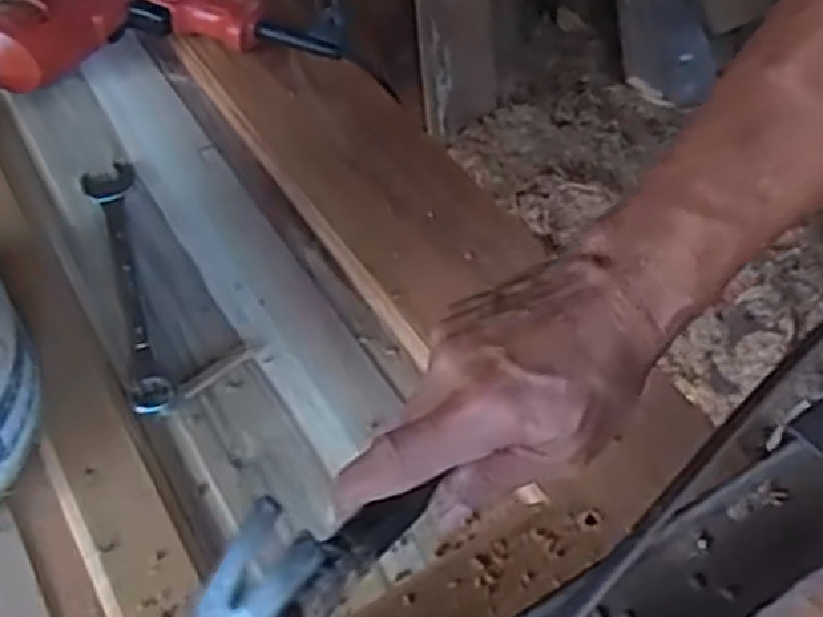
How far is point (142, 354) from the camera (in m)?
0.562
